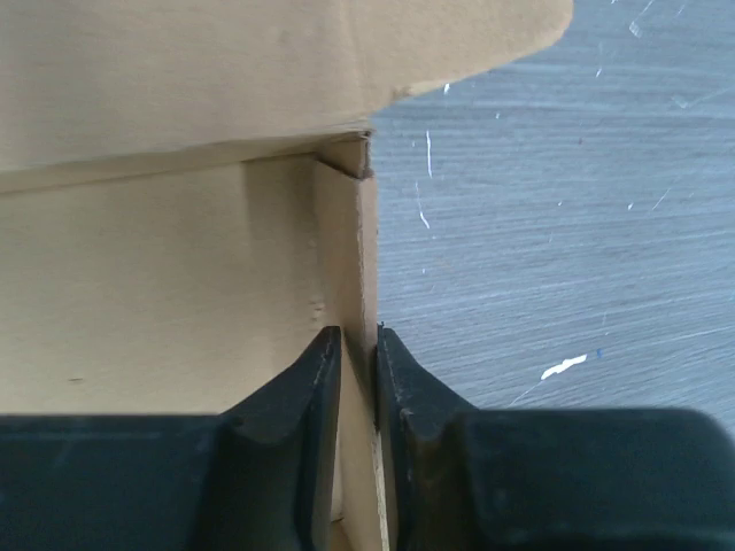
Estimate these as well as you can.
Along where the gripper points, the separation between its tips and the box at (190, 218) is 2.9 centimeters.
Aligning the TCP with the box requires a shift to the left.
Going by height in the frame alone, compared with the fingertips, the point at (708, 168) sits higher.
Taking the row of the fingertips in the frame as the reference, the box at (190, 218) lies above it.
